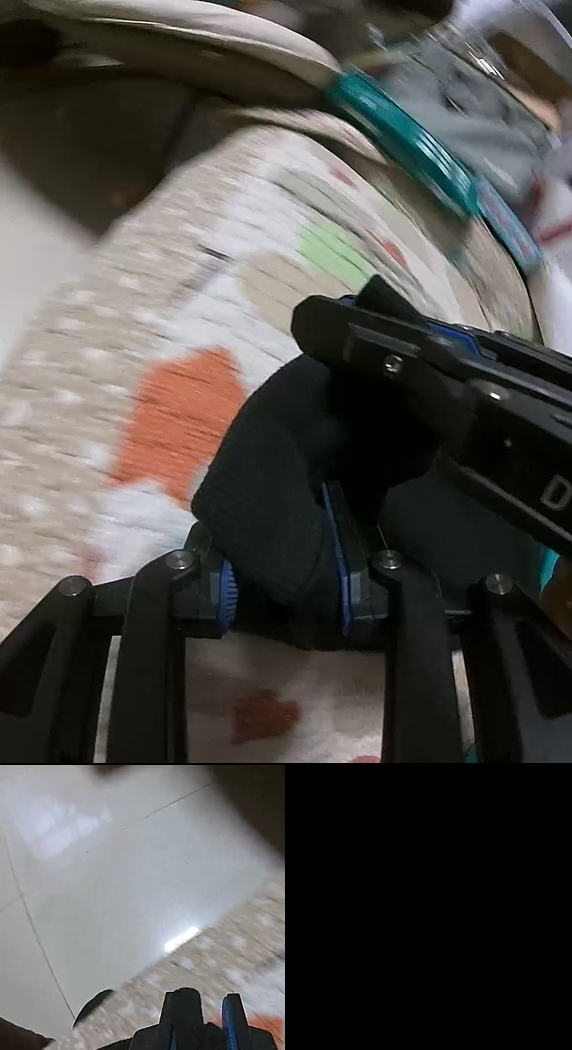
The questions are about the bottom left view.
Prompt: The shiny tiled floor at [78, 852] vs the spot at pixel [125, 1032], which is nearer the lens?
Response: The spot at pixel [125, 1032].

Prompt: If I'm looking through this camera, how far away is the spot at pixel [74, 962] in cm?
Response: 65.2 cm.

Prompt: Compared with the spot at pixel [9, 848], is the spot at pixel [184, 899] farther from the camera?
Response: No.

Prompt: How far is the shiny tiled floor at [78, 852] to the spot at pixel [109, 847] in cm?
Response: 8.7 cm.

